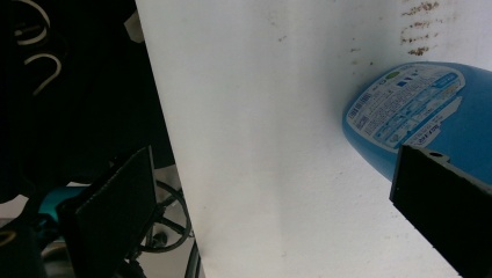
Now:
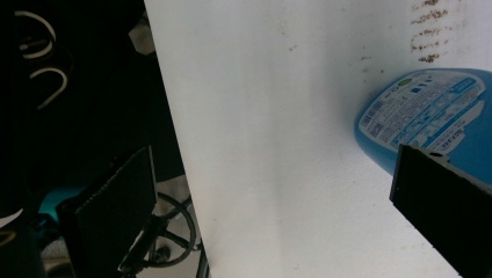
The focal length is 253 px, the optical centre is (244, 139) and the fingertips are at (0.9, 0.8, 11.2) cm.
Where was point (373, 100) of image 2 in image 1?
[361, 92]
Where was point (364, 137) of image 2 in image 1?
[351, 129]
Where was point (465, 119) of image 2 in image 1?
[443, 114]
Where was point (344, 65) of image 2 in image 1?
[333, 57]
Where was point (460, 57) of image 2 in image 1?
[449, 50]
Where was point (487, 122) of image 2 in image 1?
[462, 118]
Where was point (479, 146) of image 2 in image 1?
[452, 142]
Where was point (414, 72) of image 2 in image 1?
[403, 65]
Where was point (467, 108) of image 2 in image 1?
[445, 103]
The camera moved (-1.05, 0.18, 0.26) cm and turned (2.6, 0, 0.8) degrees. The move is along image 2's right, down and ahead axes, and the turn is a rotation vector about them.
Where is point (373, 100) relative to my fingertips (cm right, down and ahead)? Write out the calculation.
Match in image 1: (361, 92)
Lens distortion: small
Without the rotation = (361, 92) rotated by (-2.6, 0, -0.8) degrees = (360, 102)
Disparity in x = 360 - 373 = -13 px
Pixels from centre = 360 - 244 = 116 px
Depth = (focal length × move right - pixels from centre × move ahead) / disparity = (253 × (-1.05) - 116 × 0.26) / (-13) = (-265.65 - 30.16) / (-13) = -295.81 / (-13) = 22.8 cm
Right of the camera = (x - centre x) × depth / focal length = (373 - 244) × 22.8 / 253 = 11.6 cm
Down from the camera = (y - centre y) × depth / focal length = (100 - 139) × 22.8 / 253 = -3.5 cm
From the fingertips = (right, down, depth) - fingertips = (11.6, -3.5, 22.8) - (0.9, 0.8, 11.2) = (10.7, -4.3, 11.6) cm
Between the fingers? no
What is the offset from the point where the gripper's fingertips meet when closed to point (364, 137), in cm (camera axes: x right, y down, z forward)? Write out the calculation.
Match in image 1: (351, 129)
Lens distortion: small, but the shift is too small to rely on once the turn is undone
Depth ≈ 20.8 cm
Right of the camera = (x - centre x) × depth / focal length = (364 - 244) × 20.8 / 253 = 9.9 cm
Down from the camera = (y - centre y) × depth / focal length = (137 - 139) × 20.8 / 253 = -0.2 cm
From the fingertips = (right, down, depth) - fingertips = (9.9, -0.2, 20.8) - (0.9, 0.8, 11.2) = (9.0, -1.0, 9.6) cm
Between the fingers? no
